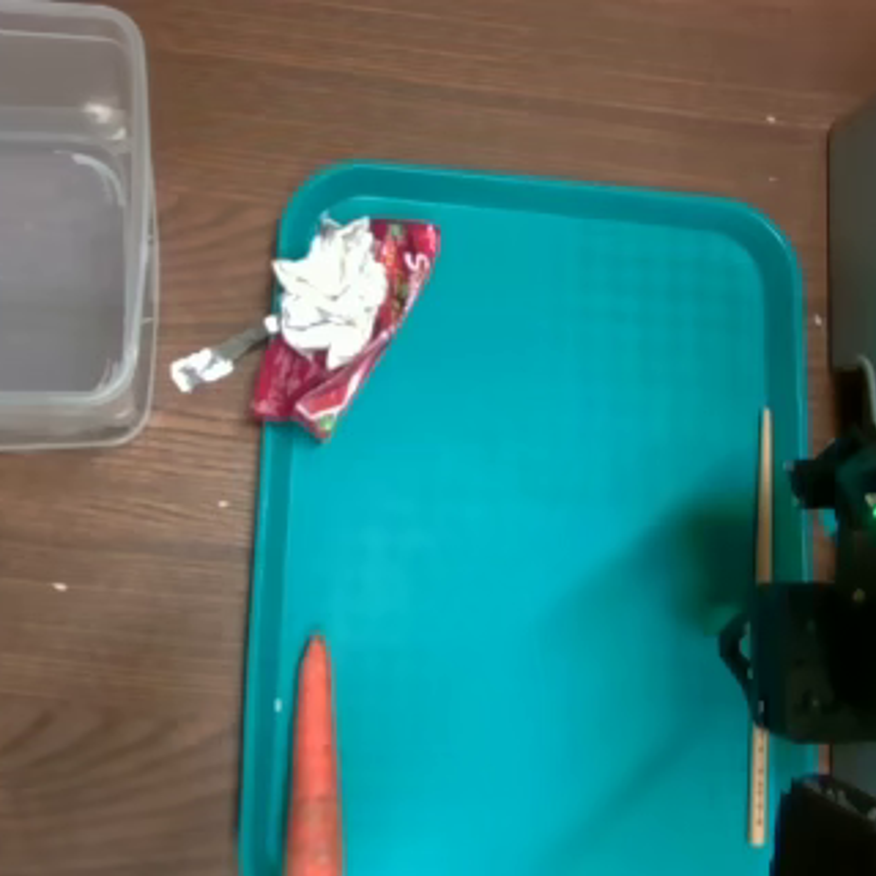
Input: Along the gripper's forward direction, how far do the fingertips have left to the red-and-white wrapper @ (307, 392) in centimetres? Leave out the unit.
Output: 36.5
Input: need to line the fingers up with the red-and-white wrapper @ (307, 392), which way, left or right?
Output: left
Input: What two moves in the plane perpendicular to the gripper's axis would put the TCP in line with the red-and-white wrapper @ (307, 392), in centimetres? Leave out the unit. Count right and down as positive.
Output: (-2.5, 8.2)
